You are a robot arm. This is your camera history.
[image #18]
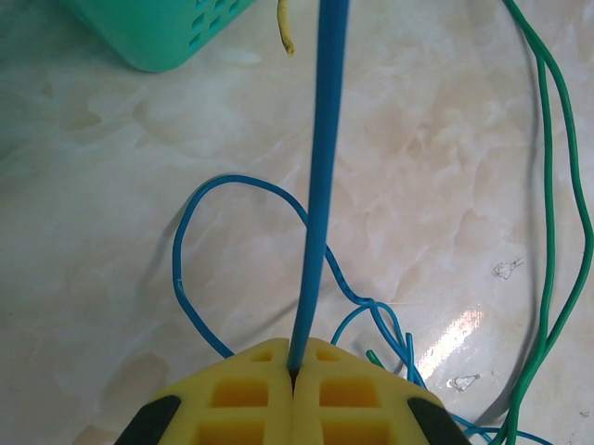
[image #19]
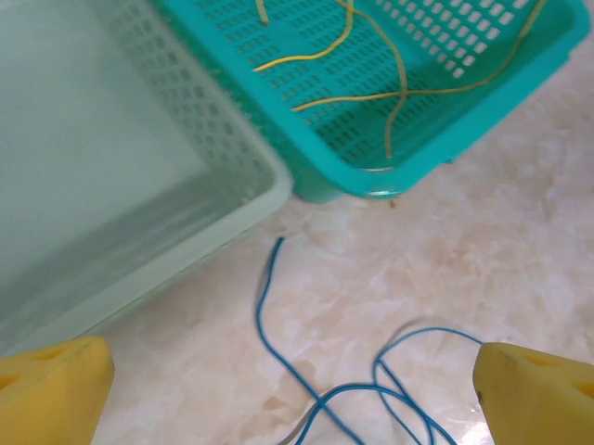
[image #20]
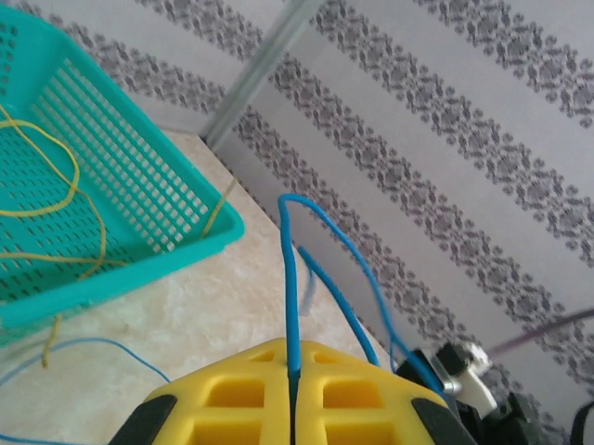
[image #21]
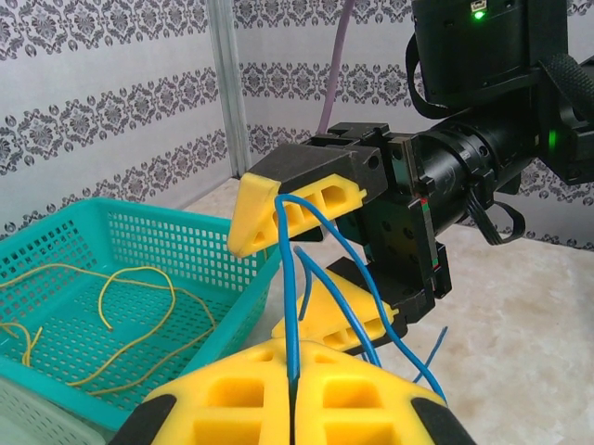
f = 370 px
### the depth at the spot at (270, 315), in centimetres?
Approx. 46.2 centimetres

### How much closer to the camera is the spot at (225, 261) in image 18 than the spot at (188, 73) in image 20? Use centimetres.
52.0 centimetres

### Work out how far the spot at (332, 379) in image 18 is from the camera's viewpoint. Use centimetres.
Approx. 7.2 centimetres

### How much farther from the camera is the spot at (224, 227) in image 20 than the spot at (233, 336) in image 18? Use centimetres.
22.9 centimetres

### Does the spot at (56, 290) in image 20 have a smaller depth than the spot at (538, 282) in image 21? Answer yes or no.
Yes

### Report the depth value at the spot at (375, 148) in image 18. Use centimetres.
Approx. 15.9 centimetres

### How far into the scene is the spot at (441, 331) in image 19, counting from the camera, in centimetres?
Approx. 26.1 centimetres

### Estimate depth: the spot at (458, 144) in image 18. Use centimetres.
Approx. 16.6 centimetres

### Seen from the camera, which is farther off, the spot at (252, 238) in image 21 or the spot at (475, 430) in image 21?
The spot at (475, 430) in image 21

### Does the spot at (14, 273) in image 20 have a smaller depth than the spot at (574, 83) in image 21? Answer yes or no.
No

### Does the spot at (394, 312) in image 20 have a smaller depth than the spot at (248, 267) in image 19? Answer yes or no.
No

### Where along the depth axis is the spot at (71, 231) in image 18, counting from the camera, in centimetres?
Approx. 13.4 centimetres

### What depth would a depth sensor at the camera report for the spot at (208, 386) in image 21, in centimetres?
Approx. 6.9 centimetres

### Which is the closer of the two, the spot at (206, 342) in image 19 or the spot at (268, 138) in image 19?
The spot at (268, 138) in image 19

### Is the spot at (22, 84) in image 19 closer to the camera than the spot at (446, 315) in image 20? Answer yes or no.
Yes

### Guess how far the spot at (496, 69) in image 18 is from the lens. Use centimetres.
Approx. 17.6 centimetres

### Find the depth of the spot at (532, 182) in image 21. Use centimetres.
Approx. 59.2 centimetres

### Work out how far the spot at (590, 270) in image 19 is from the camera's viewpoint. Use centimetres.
Approx. 30.6 centimetres

